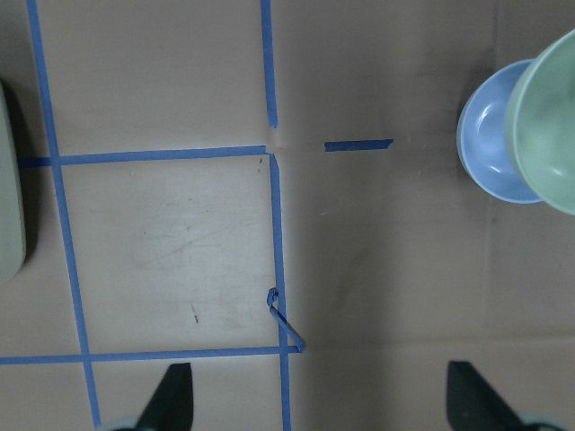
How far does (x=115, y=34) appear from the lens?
43.0 centimetres

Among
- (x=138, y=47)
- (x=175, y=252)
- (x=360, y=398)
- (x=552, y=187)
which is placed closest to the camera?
(x=552, y=187)

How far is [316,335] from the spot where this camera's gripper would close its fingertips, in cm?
34.8

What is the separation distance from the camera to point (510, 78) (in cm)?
40.9

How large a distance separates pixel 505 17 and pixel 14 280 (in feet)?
2.015

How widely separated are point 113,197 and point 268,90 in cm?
20.9

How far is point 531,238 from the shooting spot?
18.58 inches

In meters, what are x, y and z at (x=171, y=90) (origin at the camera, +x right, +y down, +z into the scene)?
(-0.128, -0.132, 0.441)

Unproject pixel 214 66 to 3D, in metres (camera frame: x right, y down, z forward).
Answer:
(-0.081, -0.155, 0.436)

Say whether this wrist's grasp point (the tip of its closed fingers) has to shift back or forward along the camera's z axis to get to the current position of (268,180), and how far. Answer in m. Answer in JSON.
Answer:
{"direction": "forward", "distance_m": 0.299}

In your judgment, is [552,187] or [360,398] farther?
[360,398]

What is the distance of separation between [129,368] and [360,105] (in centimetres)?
41.3

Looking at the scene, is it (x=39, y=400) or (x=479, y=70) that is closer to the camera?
(x=479, y=70)

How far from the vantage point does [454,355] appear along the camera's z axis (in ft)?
1.645

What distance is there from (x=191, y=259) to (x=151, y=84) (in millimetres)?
196

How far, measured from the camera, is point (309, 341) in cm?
49.9

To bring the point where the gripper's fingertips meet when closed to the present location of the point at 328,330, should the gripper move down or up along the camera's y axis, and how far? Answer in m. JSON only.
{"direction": "down", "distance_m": 0.080}

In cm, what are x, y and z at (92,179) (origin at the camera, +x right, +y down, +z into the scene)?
(-22.0, -4.0, 46.0)

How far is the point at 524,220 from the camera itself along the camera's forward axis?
18.43 inches

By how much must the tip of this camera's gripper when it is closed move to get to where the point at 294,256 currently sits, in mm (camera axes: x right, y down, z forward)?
(-9, -11, 317)

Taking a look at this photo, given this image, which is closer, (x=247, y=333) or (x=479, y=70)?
(x=479, y=70)

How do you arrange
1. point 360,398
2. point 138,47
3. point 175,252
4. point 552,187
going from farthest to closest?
point 360,398 > point 175,252 > point 138,47 > point 552,187

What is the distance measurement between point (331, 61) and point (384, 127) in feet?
0.292

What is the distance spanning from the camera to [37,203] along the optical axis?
466mm

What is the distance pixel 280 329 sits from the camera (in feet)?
1.625

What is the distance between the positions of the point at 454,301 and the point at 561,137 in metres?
0.211

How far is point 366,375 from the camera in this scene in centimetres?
50.8
